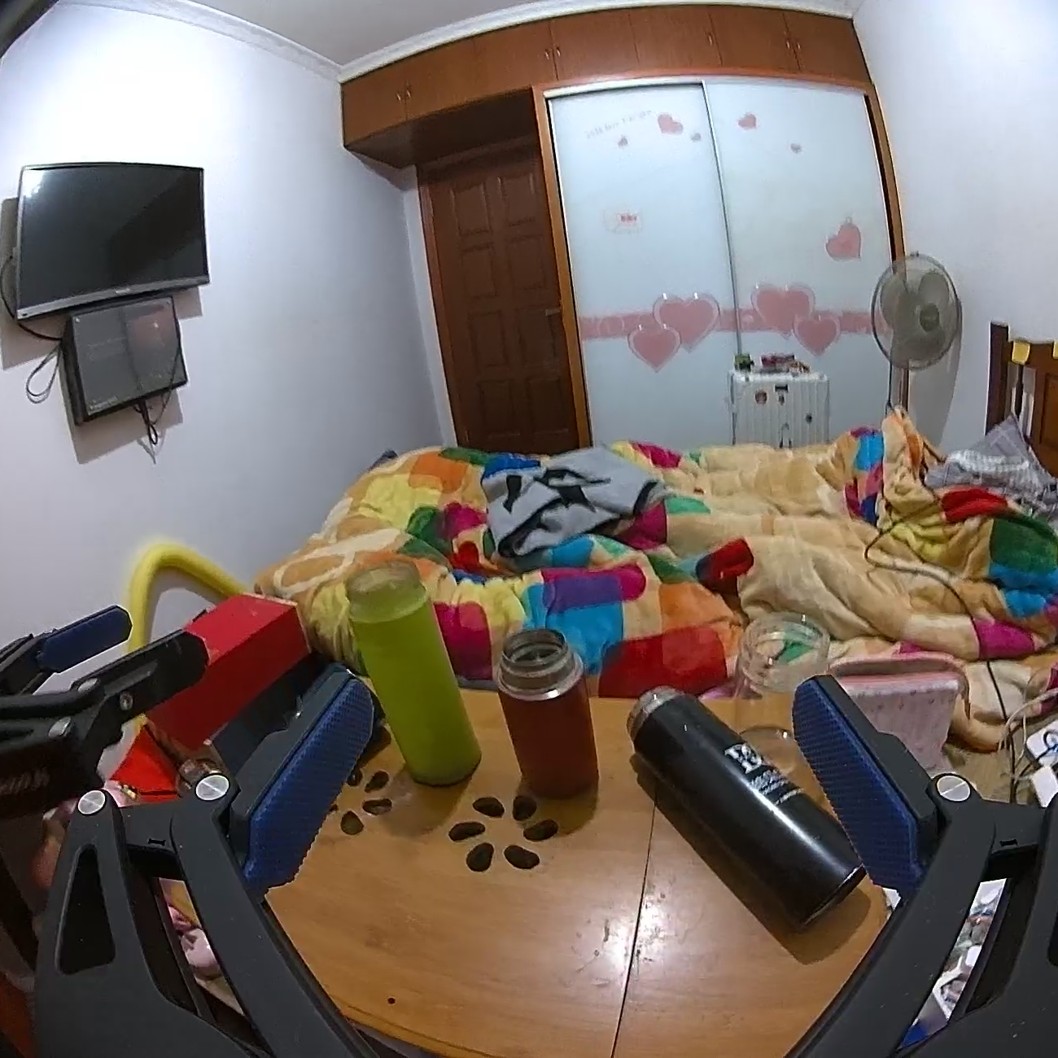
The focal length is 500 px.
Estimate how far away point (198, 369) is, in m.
1.22
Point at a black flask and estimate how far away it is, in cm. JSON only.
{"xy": [767, 824], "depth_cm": 24.2}
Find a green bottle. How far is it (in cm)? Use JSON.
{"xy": [392, 615], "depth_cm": 30.9}
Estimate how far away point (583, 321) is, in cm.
212.3
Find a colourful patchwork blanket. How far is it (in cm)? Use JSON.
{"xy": [835, 534], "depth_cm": 77.8}
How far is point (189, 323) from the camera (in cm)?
114.0
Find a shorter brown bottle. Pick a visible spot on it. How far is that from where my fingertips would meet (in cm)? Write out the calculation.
Where the fingertips would meet: at (582, 678), depth ≈ 12.9 cm
Shorter brown bottle: at (541, 674), depth ≈ 30.6 cm
Forward = object depth − fingertip depth = 30.6 − 12.9 = 17.7 cm
Right of the fingertips ≈ -2.4 cm
Down from the fingertips ≈ 4.7 cm
Distance = √(forward² + right² + down²) = √(17.7² + (-2.4)² + 4.7²) = 18.5 cm
